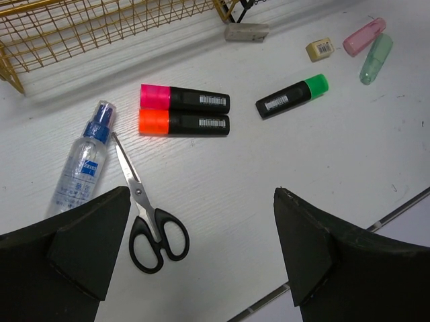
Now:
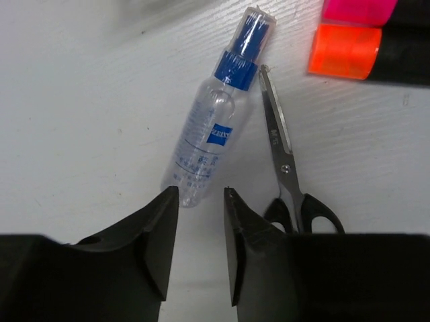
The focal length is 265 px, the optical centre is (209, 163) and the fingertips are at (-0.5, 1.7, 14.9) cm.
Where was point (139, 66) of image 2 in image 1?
[26, 138]
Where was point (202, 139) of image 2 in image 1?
[78, 171]
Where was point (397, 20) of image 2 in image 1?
[173, 107]
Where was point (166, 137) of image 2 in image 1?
[47, 187]
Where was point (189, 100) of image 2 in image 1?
[65, 158]
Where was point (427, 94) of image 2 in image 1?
[200, 140]
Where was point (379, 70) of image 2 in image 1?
[172, 128]
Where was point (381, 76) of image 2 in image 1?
[174, 131]
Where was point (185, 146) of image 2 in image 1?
[65, 179]
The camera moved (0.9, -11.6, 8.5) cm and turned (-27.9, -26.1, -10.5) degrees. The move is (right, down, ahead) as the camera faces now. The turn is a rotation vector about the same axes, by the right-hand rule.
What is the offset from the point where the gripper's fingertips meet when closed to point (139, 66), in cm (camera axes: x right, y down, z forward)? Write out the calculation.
In image 1: (26, 138)
Lens distortion: small
Corrected for the turn = (26, 138) rotated by (27.9, 26.1, 10.5) degrees = (171, -17)
Disparity in y = -17 - 66 = -83 px
Pixels from centre = -17 - 163 = -180 px
Depth = (focal length * move down - pixels from centre * move ahead) / disparity = (265 * (-11.6) - (-180) * 8.5) / (-83) = (-3074 - (-1530)) / (-83) = -1544 / (-83) = 18.6 cm
Right of the camera = (x - centre x) * depth / focal length = (139 - 209) * 18.6 / 265 = -4.9 cm
Down from the camera = (y - centre y) * depth / focal length = (66 - 163) * 18.6 / 265 = -6.8 cm
From the fingertips = (right, down, depth) - fingertips = (-4.9, -6.8, 18.6) - (-0.5, 1.7, 14.9) = (-4.4, -8.5, 3.7) cm
Between the fingers? no
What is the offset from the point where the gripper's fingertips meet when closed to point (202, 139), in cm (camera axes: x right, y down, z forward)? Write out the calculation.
In image 1: (78, 171)
Lens distortion: small
Corrected for the turn = (78, 171) rotated by (27.9, 26.1, 10.5) degrees = (215, 24)
Disparity in y = 24 - 139 = -115 px
Pixels from centre = 24 - 163 = -139 px
Depth = (focal length * move down - pixels from centre * move ahead) / disparity = (265 * (-11.6) - (-139) * 8.5) / (-115) = (-3074 - (-1181.5)) / (-115) = -1892.5 / (-115) = 16.5 cm
Right of the camera = (x - centre x) * depth / focal length = (202 - 209) * 16.5 / 265 = -0.4 cm
Down from the camera = (y - centre y) * depth / focal length = (139 - 163) * 16.5 / 265 = -1.5 cm
From the fingertips = (right, down, depth) - fingertips = (-0.4, -1.5, 16.5) - (-0.5, 1.7, 14.9) = (0.1, -3.2, 1.6) cm
Between the fingers? no
